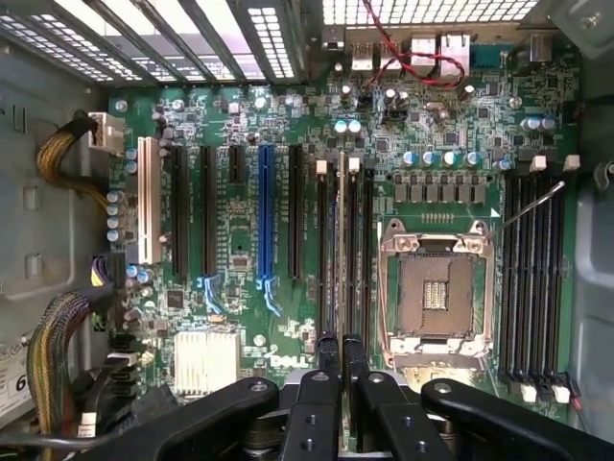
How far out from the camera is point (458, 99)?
0.25m

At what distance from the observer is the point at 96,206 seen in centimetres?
26.6

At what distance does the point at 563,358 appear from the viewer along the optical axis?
0.25m

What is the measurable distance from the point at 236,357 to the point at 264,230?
0.09 m

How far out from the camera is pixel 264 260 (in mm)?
258

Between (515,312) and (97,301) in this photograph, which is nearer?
(97,301)

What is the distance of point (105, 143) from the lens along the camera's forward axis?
0.804 ft

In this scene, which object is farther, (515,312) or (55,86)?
(515,312)

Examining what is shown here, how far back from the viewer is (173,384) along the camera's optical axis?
273 millimetres

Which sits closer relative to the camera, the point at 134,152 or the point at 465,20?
the point at 465,20

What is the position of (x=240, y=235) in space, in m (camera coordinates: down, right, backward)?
(0.001, -0.046, -0.265)

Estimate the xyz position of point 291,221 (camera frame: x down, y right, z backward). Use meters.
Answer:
(-0.009, -0.010, -0.259)

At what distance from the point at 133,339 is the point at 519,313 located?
0.27 m

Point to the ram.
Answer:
[341,240]

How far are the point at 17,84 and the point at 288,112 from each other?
0.507 feet

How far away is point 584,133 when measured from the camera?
0.791 feet

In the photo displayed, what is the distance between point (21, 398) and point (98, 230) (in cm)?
11.2

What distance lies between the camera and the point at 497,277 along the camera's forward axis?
25.3cm
